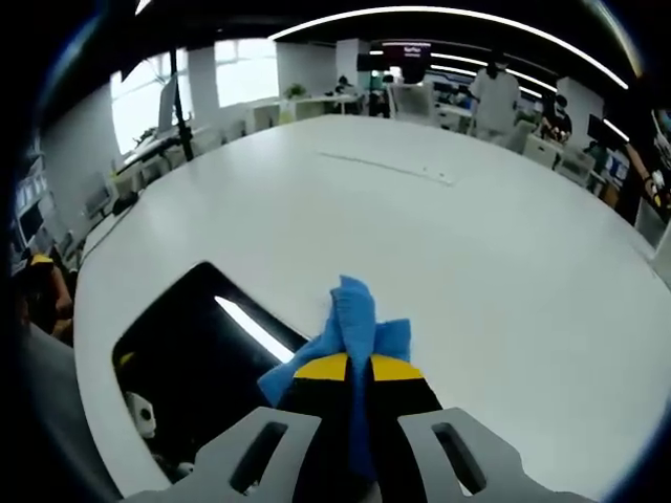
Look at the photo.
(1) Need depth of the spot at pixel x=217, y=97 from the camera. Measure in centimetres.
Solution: about 331.4 cm
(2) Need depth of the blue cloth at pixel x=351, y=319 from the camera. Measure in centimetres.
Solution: about 11.9 cm
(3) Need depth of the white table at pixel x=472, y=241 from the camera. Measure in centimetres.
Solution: about 22.2 cm
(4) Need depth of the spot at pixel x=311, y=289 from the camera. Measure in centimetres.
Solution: about 17.8 cm
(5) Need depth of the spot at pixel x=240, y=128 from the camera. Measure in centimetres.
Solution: about 408.4 cm
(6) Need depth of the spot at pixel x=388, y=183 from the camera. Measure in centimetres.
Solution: about 32.5 cm
